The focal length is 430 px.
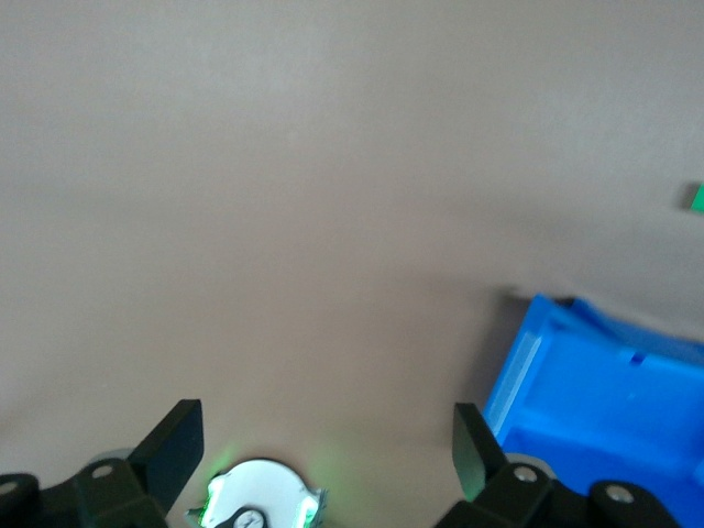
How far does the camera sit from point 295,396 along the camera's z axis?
2.153 ft

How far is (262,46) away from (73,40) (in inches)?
9.47

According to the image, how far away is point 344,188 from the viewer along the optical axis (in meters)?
0.550

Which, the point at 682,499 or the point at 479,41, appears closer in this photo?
the point at 479,41

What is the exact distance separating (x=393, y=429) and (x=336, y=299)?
0.231m

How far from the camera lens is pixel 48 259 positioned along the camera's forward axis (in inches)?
24.45

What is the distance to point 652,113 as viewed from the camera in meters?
0.488

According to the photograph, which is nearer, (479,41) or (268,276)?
(479,41)

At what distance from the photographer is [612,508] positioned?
0.092 metres

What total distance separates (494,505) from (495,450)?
28mm

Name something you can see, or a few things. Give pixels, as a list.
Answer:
- green cube (699, 195)

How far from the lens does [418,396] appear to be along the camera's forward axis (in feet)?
2.088

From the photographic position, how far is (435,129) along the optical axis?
516 millimetres

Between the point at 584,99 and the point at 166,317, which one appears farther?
the point at 166,317

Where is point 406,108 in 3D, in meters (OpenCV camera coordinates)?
(0.061, -0.193, 0.512)

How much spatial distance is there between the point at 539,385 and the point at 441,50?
47.1 cm

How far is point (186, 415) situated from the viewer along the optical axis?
137 millimetres

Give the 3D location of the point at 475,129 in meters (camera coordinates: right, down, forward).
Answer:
(0.145, -0.168, 0.512)
